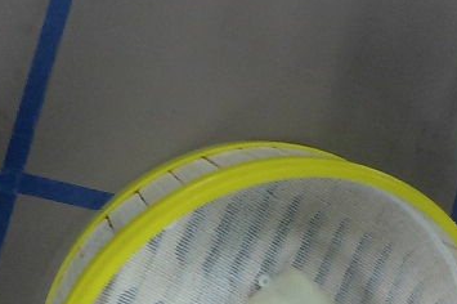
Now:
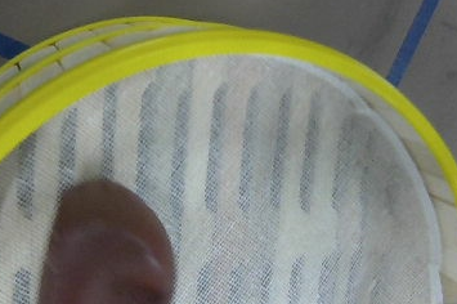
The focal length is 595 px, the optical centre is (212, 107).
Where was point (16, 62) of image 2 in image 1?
[106, 215]
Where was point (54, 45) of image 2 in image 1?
[138, 193]
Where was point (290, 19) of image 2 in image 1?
[359, 117]
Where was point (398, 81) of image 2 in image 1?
out of view
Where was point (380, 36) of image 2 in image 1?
[453, 114]
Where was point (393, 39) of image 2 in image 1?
out of view
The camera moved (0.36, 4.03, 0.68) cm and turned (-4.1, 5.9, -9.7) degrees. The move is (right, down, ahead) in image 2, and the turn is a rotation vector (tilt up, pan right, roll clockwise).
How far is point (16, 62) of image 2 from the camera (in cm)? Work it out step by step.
Match in image 1: (106, 215)
Lens distortion: small
Corrected for the turn = (106, 215) rotated by (4.1, -5.9, 9.7) degrees = (29, 149)
Shift in y = 149 - 62 = 87 px
Pixels from centre = 149 - 107 = 42 px
Depth = (focal length * move down - pixels from centre * move ahead) / shift = (595 * 4.03 - 42 * 0.68) / 87 = (2397.85 - 28.56) / 87 = 2369.29 / 87 = 27.2 cm
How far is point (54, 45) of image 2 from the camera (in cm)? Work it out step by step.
Match in image 1: (138, 193)
Lens distortion: small
Corrected for the turn = (138, 193) rotated by (4.1, -5.9, 9.7) degrees = (66, 132)
Shift in y = 132 - 45 = 87 px
Pixels from centre = 132 - 107 = 25 px
Depth = (focal length * move down - pixels from centre * move ahead) / shift = (595 * 4.03 - 25 * 0.68) / 87 = (2397.85 - 17) / 87 = 2380.85 / 87 = 27.4 cm
